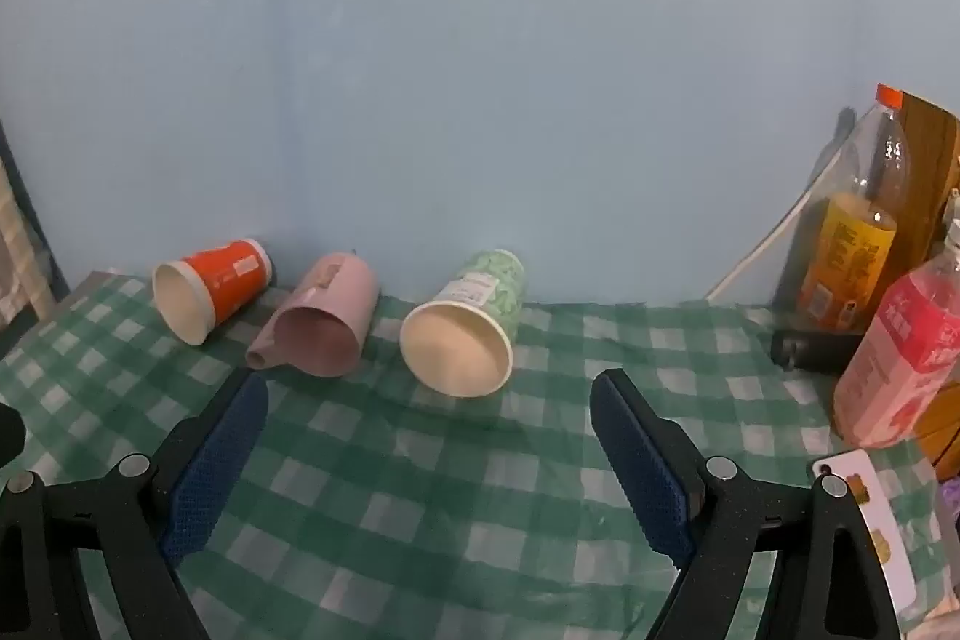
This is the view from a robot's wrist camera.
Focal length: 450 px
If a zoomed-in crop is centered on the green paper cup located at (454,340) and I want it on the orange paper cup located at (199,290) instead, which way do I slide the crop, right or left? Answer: left
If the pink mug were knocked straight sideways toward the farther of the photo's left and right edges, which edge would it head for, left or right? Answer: right
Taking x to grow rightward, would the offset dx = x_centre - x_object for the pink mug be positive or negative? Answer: positive
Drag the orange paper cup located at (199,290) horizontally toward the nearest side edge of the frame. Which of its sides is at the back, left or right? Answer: right
